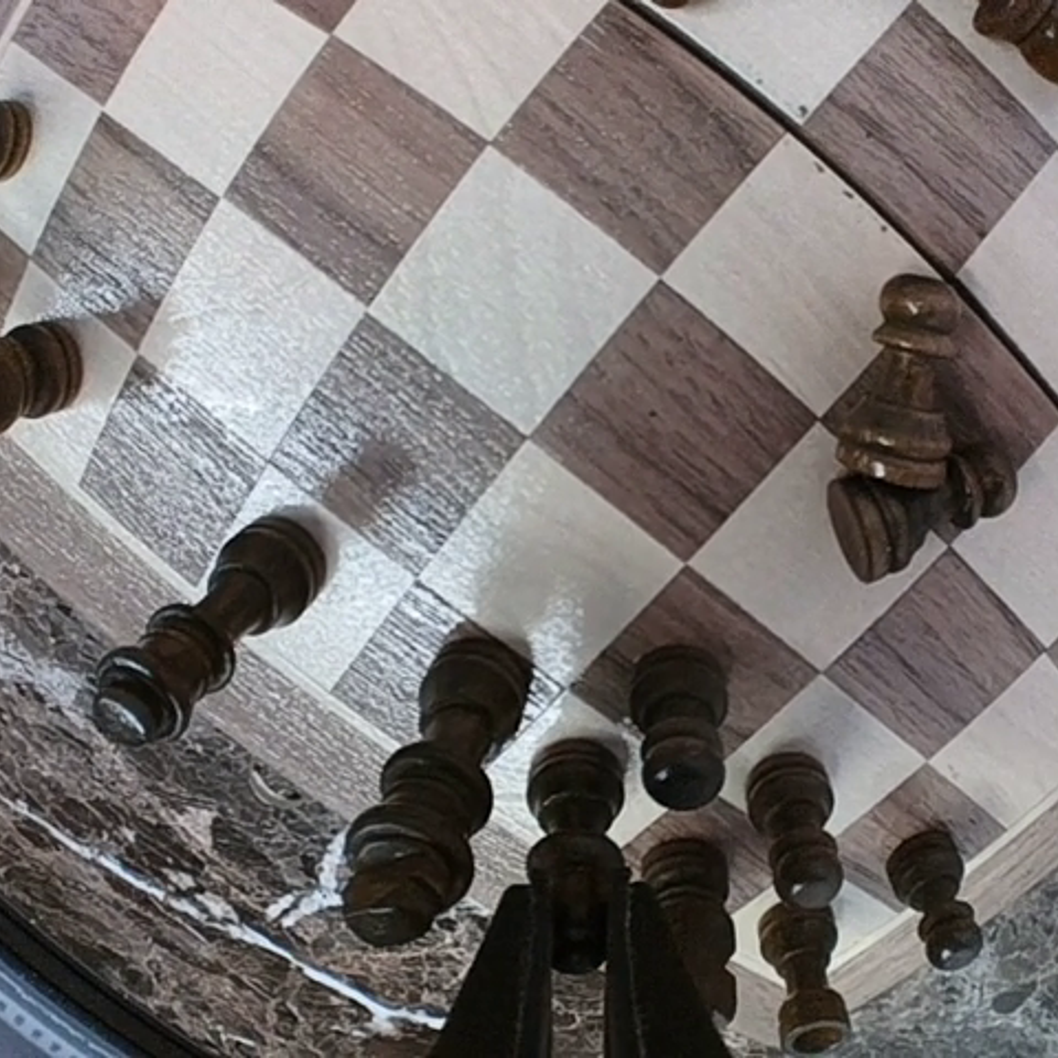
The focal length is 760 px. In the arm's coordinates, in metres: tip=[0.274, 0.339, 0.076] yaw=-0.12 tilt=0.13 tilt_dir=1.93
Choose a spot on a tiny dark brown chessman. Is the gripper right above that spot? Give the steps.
Tiny dark brown chessman: at (406, 847)
Spot straight below the gripper: (577, 908)
Offset right in the picture ≈ -0.019 m
Offset up in the picture ≈ 0.019 m
Picture right, in the arm's axes = (cos(yaw), sin(yaw)) = (cos(-0.12), sin(-0.12)) = (0.993, -0.120)
Picture up, in the arm's axes = (-sin(yaw), cos(yaw)) = (0.120, 0.993)
Move = offset right * picture right + offset up * picture up = -0.019 * (0.993, -0.120) + 0.019 * (0.120, 0.993) = (-0.017, 0.021) m
Target = tip + move = (0.274, 0.339) + (-0.017, 0.021) = (0.257, 0.360) m
Distance to move = sqrt((-0.017)^2 + 0.021^2) = 0.027 m
Lined up (within 0.02 m)? 0.027 >= 0.02, so no
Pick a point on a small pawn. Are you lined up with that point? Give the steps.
Small pawn: at (926, 865)
Spot straight below the gripper: (577, 908)
Offset right in the picture ≈ 0.065 m
Offset up in the picture ≈ -0.021 m (as if seen from straight overhead; perspective puts the point's pixel above the landing spot)
Picture right, in the arm's axes = (cos(yaw), sin(yaw)) = (cos(-0.12), sin(-0.12)) = (0.993, -0.120)
Picture up, in the arm's axes = (-sin(yaw), cos(yaw)) = (0.120, 0.993)
Move = offset right * picture right + offset up * picture up = 0.065 * (0.993, -0.120) + (-0.021) * (0.120, 0.993) = (0.062, -0.029) m
Target = tip + move = (0.274, 0.339) + (0.062, -0.029) = (0.336, 0.310) m
Distance to move = sqrt(0.062^2 + (-0.029)^2) = 0.068 m
Lined up (within 0.02 m)? 0.068 >= 0.02, so no
